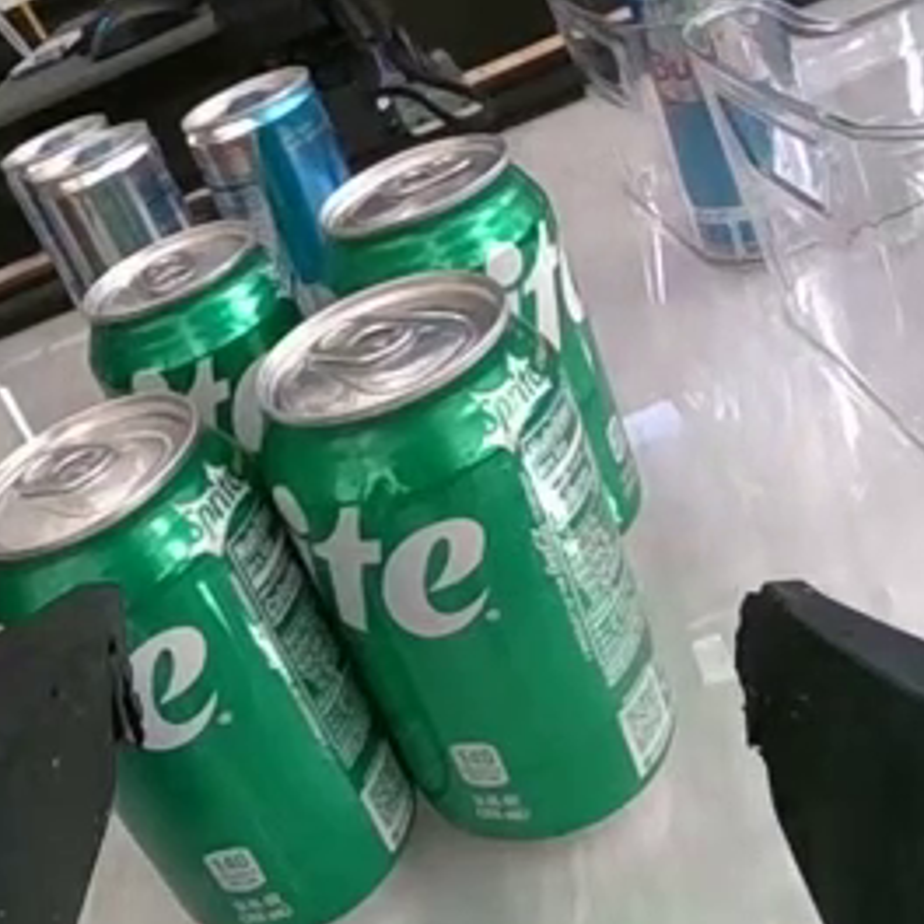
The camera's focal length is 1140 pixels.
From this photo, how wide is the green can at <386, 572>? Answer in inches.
Probably around 2.4 inches.
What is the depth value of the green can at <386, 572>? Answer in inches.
Its depth is about 8.6 inches.
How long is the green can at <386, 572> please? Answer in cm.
My estimate is 12.8 centimeters.
